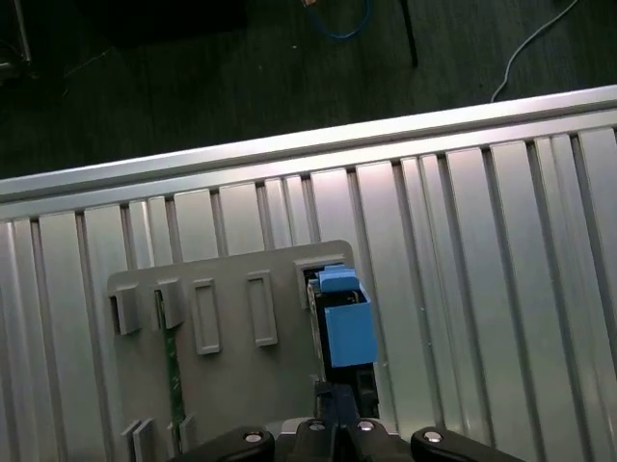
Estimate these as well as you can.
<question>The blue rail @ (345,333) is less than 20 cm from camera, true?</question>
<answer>Yep</answer>
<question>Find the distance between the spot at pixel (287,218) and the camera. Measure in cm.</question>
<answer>32.7</answer>
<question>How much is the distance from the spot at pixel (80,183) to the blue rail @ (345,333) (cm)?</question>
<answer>28.1</answer>
